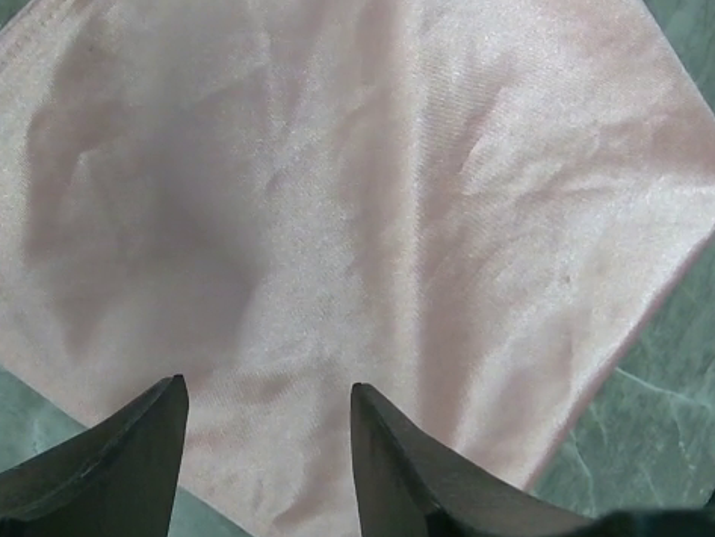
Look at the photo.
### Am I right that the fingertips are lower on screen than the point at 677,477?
no

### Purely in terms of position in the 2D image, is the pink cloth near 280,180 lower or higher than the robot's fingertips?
higher

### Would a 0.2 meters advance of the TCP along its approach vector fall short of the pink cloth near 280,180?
no

